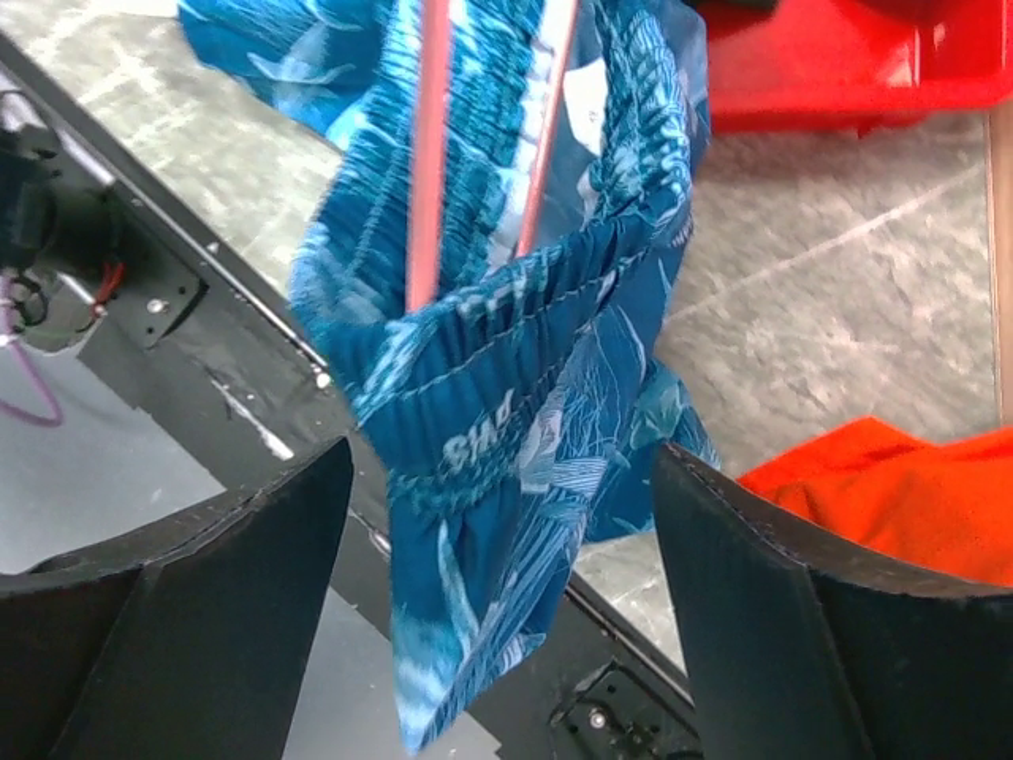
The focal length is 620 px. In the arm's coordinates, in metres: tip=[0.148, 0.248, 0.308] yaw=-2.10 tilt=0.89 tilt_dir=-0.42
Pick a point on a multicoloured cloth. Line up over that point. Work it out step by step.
Multicoloured cloth: pixel (515, 404)
Going straight down, the gripper lands at: (497, 454)
Gap right in the image ≈ 0.009 m
Gap up in the image ≈ 0.014 m
Image right, in the arm's axes = (cos(yaw), sin(yaw)) = (cos(-2.10), sin(-2.10)) = (-0.505, -0.863)
Image up, in the arm's axes = (-sin(yaw), cos(yaw)) = (0.863, -0.505)
Move = gap right × image right + gap up × image up = 0.009 × (-0.505, -0.863) + 0.014 × (0.863, -0.505) = (0.008, -0.015) m
New position = tip + move = (0.148, 0.248) + (0.008, -0.015) = (0.156, 0.233) m
Length of the move = √(0.008² + (-0.015)²) = 0.017 m
Lined up before moving (within 0.02 m)? 0.017 < 0.02, so yes
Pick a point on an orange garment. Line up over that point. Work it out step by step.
Orange garment: pixel (929, 505)
Going straight down, the gripper lands at: (497, 454)
Gap right in the image ≈ 0.181 m
Gap up in the image ≈ -0.042 m
Image right, in the arm's axes = (cos(yaw), sin(yaw)) = (cos(-2.10), sin(-2.10)) = (-0.505, -0.863)
Image up, in the arm's axes = (-sin(yaw), cos(yaw)) = (0.863, -0.505)
Move = gap right × image right + gap up × image up = 0.181 × (-0.505, -0.863) + (-0.042) × (0.863, -0.505) = (-0.128, -0.135) m
New position = tip + move = (0.148, 0.248) + (-0.128, -0.135) = (0.020, 0.113) m
Length of the move = √((-0.128)² + (-0.135)²) = 0.186 m
Lined up before moving (within 0.02 m)? 0.186 ≥ 0.02, so no
